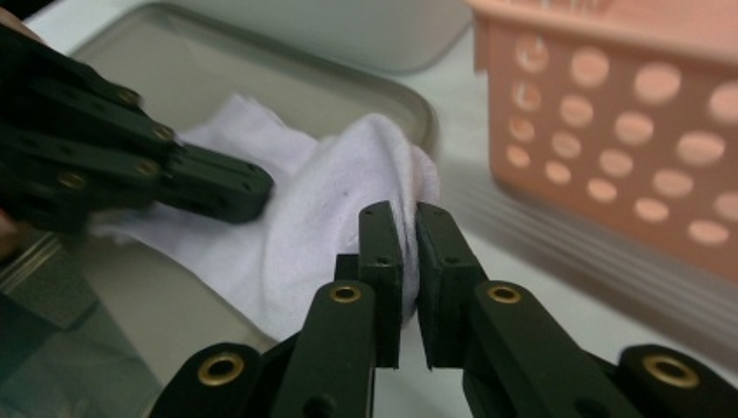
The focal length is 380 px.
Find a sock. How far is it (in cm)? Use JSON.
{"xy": [348, 183], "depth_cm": 12.5}
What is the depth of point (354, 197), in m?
0.122
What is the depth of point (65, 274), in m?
0.188
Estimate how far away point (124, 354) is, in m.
0.157
